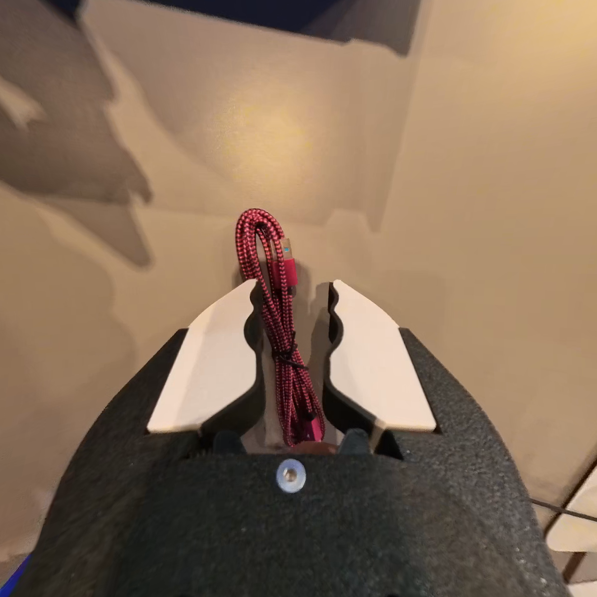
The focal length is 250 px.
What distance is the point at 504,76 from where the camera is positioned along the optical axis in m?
0.140

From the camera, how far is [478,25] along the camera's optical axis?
13.2 centimetres

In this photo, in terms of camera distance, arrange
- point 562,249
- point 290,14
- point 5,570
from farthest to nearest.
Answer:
point 5,570
point 562,249
point 290,14

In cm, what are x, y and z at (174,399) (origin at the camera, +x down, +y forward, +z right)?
(2.7, 6.8, -3.4)

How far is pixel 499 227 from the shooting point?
166mm

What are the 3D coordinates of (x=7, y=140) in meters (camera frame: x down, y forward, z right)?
(-0.079, 0.125, -0.145)

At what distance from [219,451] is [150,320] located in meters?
0.130

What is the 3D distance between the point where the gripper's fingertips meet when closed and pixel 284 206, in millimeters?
47

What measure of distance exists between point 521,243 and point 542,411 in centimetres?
15.8

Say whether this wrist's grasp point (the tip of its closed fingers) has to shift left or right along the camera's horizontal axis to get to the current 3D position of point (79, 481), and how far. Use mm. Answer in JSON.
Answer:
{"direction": "left", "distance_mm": 44}

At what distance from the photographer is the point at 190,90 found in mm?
128

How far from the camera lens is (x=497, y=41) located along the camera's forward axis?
13.5 cm

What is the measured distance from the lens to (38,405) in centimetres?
16.8

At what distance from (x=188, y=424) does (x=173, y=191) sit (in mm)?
127

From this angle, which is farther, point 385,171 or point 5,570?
point 5,570

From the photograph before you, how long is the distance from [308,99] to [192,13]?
65 mm

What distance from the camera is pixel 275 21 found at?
12.3 centimetres

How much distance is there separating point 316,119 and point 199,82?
0.062 m

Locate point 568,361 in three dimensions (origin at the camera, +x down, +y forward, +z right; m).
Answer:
(0.052, 0.206, 0.223)

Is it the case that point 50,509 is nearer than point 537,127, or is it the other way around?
point 50,509

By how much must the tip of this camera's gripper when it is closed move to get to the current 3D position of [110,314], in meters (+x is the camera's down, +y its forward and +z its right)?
(0.018, 0.011, -0.114)

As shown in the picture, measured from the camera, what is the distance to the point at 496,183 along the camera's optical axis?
0.517 feet

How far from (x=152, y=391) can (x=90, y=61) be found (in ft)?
0.522

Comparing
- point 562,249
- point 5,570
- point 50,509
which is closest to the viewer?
point 50,509

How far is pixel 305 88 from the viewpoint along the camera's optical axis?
0.435 ft

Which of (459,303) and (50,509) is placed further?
(459,303)

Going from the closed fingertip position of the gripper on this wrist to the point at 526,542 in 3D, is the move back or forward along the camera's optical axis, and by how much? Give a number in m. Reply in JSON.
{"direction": "back", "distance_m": 0.100}
